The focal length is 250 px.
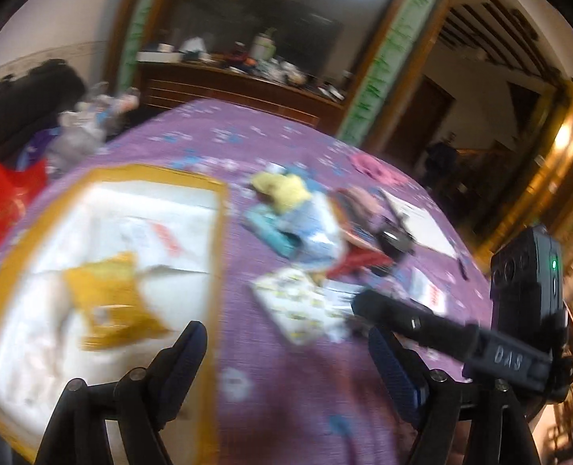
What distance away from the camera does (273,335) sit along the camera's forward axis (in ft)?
0.645

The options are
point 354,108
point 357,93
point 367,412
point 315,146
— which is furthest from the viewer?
point 354,108

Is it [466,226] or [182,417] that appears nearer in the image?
[182,417]

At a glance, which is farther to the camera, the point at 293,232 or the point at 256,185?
the point at 256,185

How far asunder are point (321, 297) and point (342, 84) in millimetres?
1382

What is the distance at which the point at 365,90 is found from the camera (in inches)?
48.72

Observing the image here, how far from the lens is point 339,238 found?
0.827 ft

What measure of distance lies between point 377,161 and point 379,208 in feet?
1.501

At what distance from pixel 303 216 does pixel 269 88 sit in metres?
1.109

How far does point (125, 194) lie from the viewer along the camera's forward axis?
0.254 meters

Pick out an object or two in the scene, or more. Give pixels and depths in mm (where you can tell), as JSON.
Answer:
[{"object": "yellow-rimmed open box", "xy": [104, 262]}, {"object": "purple flowered bedspread", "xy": [283, 401], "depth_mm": 152}, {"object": "red bag", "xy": [9, 206]}]

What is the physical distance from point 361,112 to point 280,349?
1.498m

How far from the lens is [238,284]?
0.226 m

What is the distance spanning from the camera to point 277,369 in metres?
0.172

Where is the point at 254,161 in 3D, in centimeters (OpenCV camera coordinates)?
(-6.0, -13.5, 44.6)

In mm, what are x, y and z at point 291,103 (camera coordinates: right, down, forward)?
(23, -681, 1162)

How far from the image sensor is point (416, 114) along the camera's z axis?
12.370 feet

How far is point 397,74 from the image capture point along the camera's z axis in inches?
44.46
